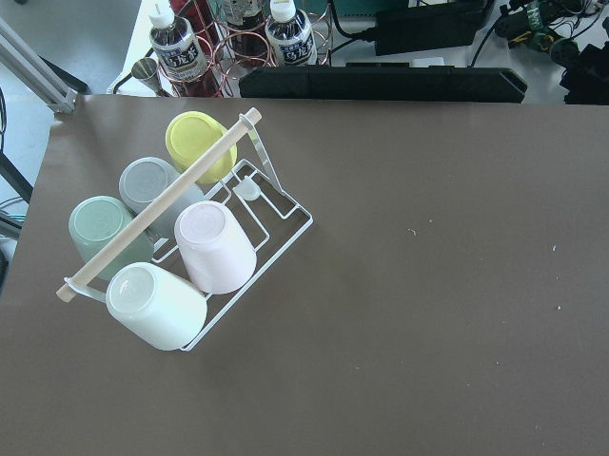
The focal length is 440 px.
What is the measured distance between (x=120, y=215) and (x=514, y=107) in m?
0.512

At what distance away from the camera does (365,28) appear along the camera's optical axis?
74.8 centimetres

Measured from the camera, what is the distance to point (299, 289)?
544 millimetres

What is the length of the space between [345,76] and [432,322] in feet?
1.100

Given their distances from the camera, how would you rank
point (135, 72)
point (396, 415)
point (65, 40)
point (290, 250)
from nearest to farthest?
point (396, 415) → point (290, 250) → point (135, 72) → point (65, 40)

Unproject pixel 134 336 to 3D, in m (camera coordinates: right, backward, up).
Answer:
(-0.210, -0.547, -0.132)

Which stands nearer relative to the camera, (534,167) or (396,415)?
(396,415)

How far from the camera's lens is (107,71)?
1.806 metres

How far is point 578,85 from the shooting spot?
2.111ft

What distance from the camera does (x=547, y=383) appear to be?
0.481 metres

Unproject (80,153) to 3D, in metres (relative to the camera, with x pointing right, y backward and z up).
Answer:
(-0.328, -0.646, 0.113)

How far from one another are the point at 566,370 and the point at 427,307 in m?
0.160

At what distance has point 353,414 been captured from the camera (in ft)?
1.612

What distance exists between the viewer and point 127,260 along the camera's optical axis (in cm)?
46.0

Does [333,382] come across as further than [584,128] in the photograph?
No

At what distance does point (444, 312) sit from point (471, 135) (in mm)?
240

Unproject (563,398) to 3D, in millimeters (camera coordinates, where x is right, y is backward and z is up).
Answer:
(278, -474, -181)

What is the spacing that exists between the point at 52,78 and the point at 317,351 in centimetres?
51.9

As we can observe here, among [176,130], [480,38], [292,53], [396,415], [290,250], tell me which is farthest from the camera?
[480,38]

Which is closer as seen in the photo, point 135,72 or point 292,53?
point 292,53

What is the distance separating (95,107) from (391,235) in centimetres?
48.1

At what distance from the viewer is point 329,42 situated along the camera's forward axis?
2.386 ft

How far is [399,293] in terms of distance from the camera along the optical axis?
0.530m
